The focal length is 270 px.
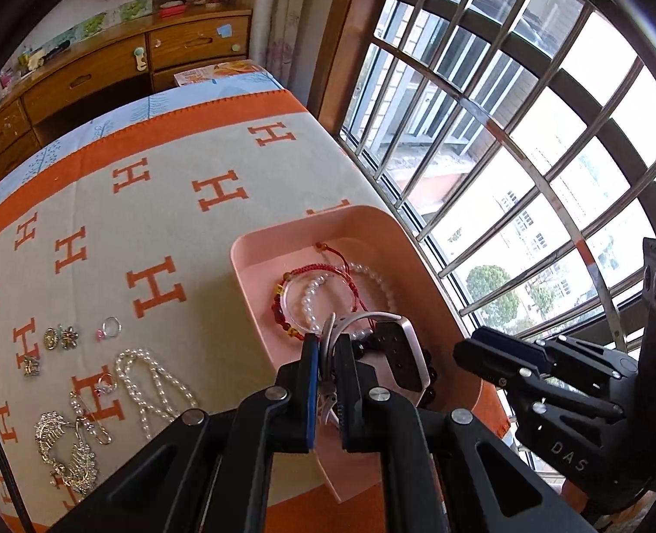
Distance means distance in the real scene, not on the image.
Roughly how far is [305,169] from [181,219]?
0.446ft

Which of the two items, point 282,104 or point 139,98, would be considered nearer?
point 282,104

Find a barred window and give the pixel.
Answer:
(518, 155)

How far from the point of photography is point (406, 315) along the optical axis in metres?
0.213

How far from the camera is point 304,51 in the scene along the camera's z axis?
66.6 centimetres

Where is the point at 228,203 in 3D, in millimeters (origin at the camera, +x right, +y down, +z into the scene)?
(-92, -59, 231)

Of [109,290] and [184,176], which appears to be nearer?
[109,290]

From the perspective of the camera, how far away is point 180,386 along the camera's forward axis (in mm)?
151

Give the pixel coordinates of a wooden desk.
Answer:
(107, 64)

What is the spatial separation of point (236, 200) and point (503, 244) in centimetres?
51.0

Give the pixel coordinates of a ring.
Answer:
[111,326]

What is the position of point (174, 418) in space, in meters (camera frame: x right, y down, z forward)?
(-0.107, 0.105, 0.141)

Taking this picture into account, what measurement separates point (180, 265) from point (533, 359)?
0.259m

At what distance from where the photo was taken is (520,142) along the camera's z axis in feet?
1.161

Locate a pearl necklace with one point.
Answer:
(150, 380)

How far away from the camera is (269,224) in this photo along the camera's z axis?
23.0cm

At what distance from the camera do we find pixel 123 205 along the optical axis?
0.204m

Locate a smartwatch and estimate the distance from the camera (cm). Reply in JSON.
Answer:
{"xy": [398, 363], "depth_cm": 13.5}

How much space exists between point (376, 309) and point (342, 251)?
2.27 inches

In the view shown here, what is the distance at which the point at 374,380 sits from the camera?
8.6 cm

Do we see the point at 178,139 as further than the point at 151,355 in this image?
Yes

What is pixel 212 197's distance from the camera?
23.0cm
